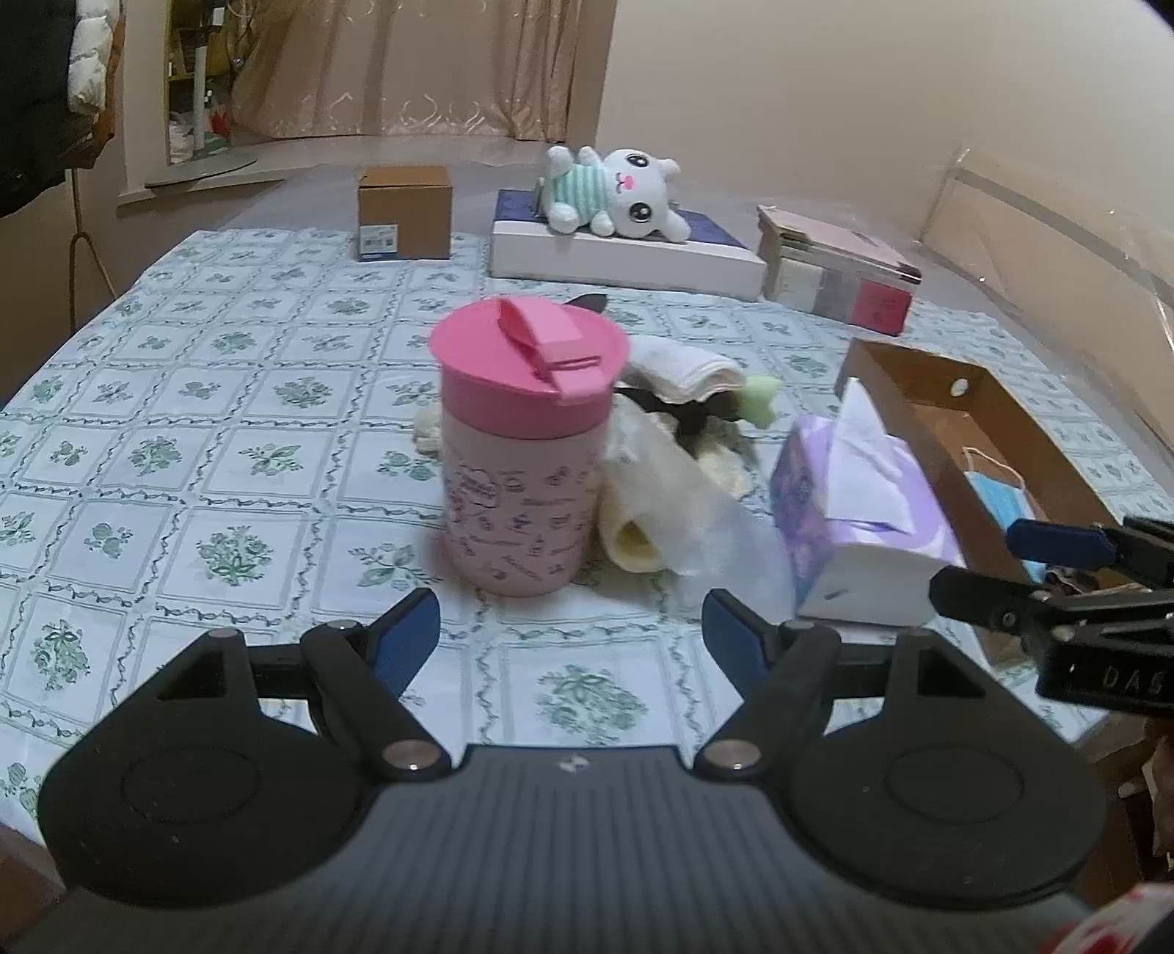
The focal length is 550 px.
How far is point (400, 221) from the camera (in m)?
0.62
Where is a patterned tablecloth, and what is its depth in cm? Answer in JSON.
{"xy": [184, 412], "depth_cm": 36.1}
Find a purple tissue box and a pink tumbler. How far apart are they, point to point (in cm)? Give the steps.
Purple tissue box: at (858, 514), depth ≈ 27.1 cm
Pink tumbler: at (527, 456), depth ≈ 23.6 cm
Offset across the image ≈ 17.8 cm
Depth offset = 27.1 - 23.6 = 3.5 cm
Total distance = √(offset across the image² + depth offset²) = √(17.8² + 3.5²) = 18.1 cm
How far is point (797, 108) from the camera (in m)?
1.27
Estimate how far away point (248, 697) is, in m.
0.07
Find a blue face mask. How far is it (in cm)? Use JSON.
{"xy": [1001, 492], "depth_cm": 42.0}
